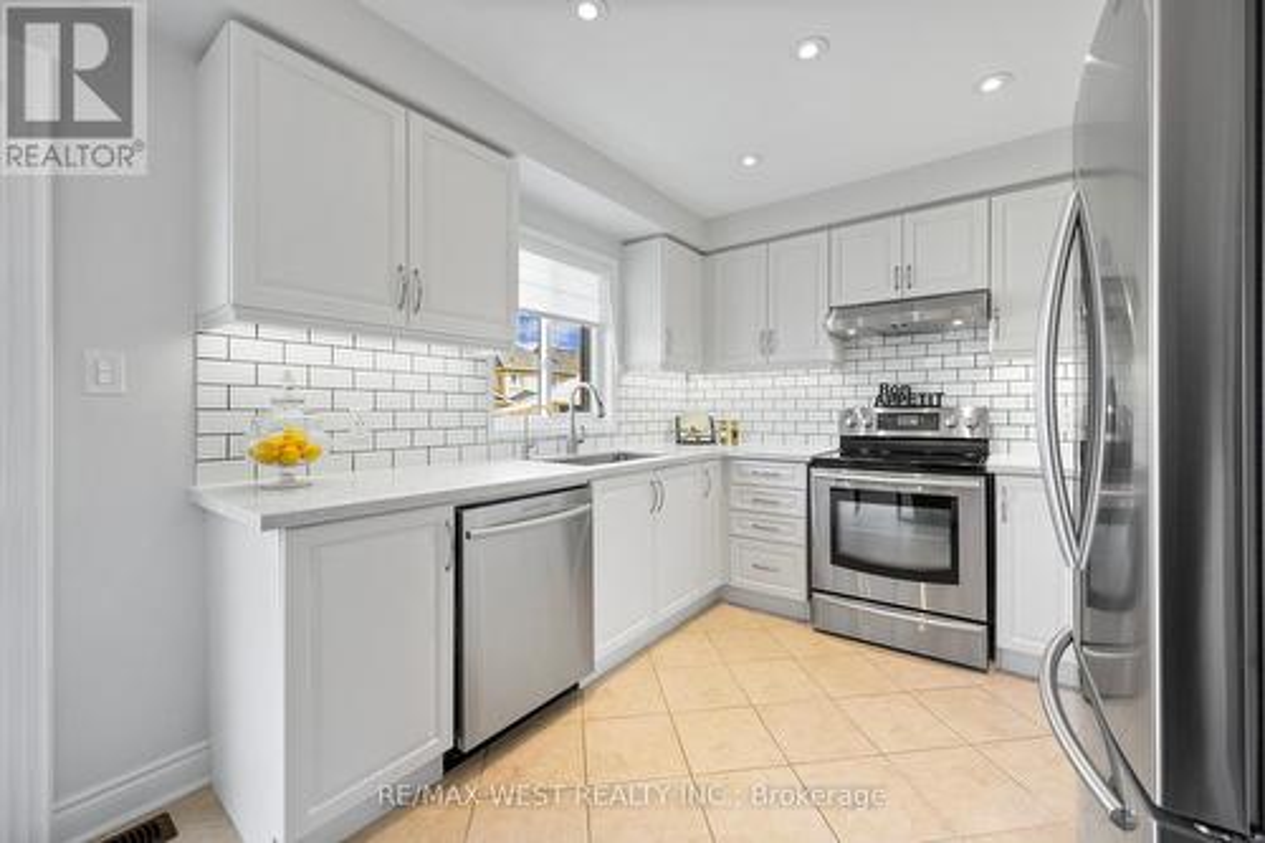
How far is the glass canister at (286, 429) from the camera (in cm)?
164.8
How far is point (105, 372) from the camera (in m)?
1.522
